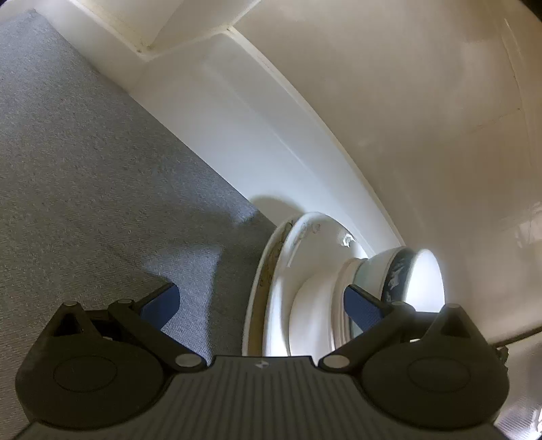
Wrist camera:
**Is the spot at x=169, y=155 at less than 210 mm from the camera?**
Yes

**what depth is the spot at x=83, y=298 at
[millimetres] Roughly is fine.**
Around 103 mm

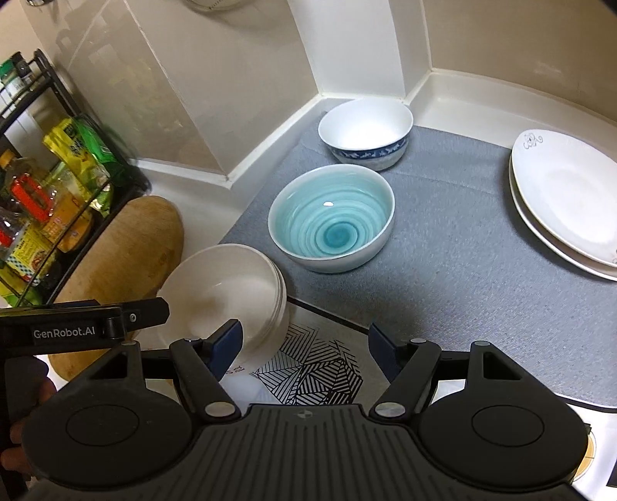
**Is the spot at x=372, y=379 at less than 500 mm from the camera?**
Yes

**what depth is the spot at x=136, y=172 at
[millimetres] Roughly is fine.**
Around 495 mm

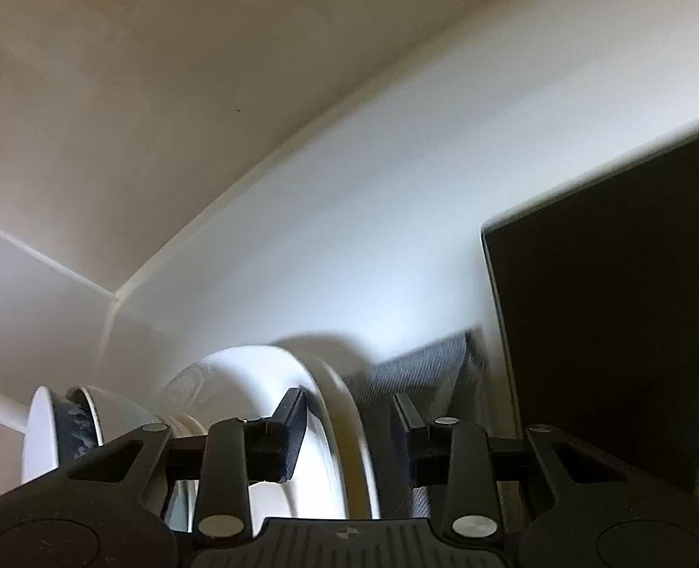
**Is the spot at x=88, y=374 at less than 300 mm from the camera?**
No

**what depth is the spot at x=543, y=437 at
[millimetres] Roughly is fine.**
Around 82 mm

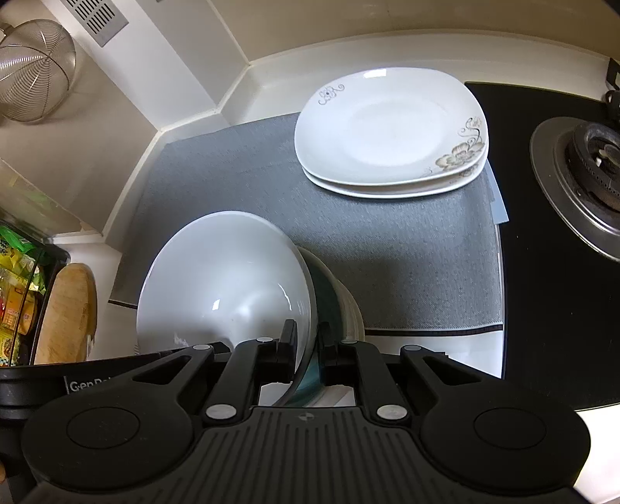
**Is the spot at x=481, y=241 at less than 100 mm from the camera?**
No

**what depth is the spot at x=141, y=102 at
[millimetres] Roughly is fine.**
Around 382 mm

